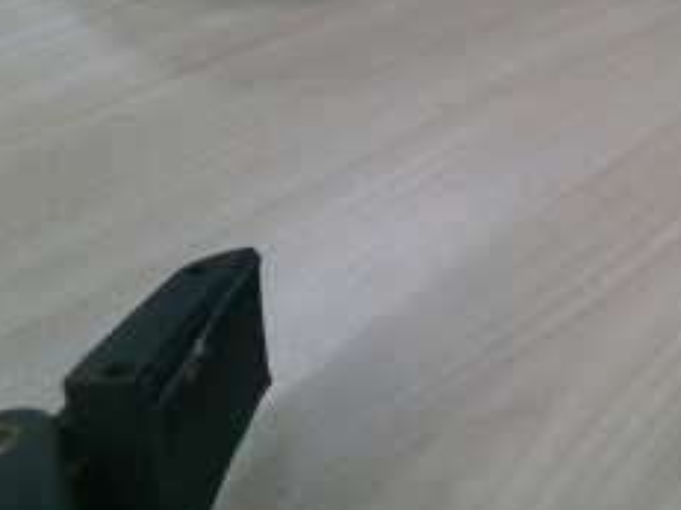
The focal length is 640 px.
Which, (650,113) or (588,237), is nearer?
(588,237)

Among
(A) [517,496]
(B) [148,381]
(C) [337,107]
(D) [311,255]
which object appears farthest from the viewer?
(C) [337,107]

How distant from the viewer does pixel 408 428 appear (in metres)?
0.136

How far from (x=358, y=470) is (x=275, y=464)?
1.6 centimetres

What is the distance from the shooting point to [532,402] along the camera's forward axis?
0.140 m

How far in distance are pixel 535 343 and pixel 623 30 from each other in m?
0.119

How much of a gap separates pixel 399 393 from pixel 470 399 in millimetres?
16

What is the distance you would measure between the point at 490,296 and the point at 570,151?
0.054 m

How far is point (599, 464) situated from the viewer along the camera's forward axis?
0.135 metres

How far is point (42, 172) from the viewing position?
0.509 feet

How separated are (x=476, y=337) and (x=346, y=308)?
31 millimetres

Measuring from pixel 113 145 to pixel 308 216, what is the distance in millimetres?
49

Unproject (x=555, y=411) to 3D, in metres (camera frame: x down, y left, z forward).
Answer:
(0.035, -0.049, 0.140)

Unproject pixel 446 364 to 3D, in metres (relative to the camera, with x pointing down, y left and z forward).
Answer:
(0.025, -0.024, 0.143)

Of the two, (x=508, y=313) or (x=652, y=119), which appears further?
(x=652, y=119)

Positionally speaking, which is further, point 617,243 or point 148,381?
point 617,243

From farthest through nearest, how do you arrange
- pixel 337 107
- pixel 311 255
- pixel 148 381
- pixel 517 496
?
1. pixel 337 107
2. pixel 311 255
3. pixel 517 496
4. pixel 148 381

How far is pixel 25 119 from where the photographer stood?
161 mm

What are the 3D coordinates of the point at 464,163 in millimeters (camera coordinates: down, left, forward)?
(-24, -33, 168)

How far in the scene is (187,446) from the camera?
74 mm

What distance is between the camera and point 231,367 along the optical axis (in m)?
0.086

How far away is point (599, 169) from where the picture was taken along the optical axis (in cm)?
17.2

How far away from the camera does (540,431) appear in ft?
0.452
